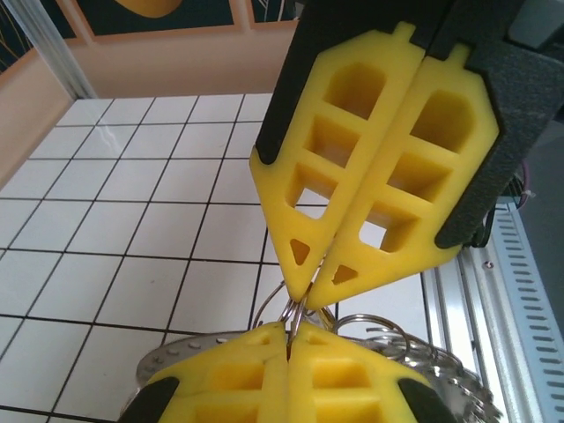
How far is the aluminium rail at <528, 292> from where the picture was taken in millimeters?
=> 391 mm
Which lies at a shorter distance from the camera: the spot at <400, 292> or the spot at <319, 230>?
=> the spot at <319, 230>
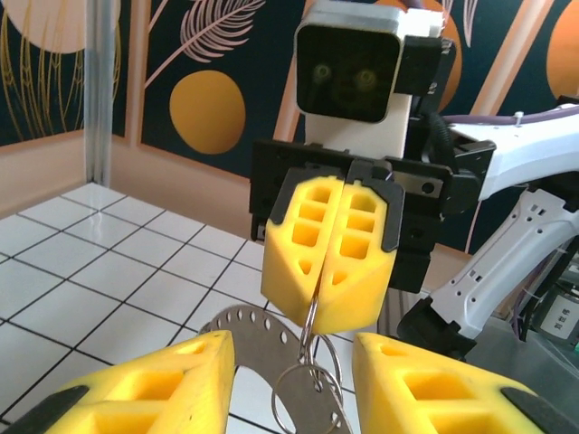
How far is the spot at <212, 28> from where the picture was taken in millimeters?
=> 710 mm
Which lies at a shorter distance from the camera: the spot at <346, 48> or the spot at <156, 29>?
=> the spot at <346, 48>
